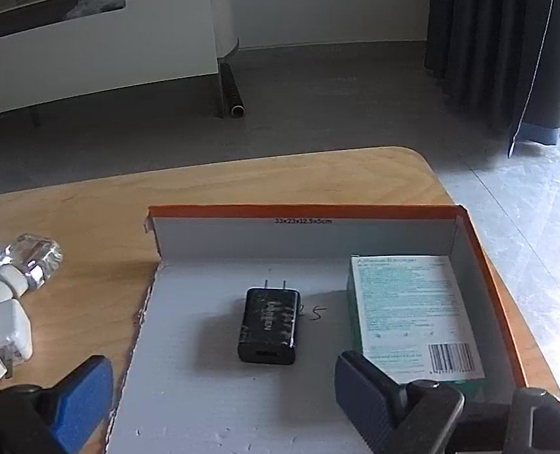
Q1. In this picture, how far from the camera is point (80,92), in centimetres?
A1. 114.6 centimetres.

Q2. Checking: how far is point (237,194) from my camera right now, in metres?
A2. 0.430 metres.

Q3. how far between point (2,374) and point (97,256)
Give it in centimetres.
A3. 13.9 centimetres.

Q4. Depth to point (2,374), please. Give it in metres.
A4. 0.249 metres.

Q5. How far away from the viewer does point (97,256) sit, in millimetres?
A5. 371 millimetres.

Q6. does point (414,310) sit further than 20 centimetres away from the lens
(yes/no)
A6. Yes.

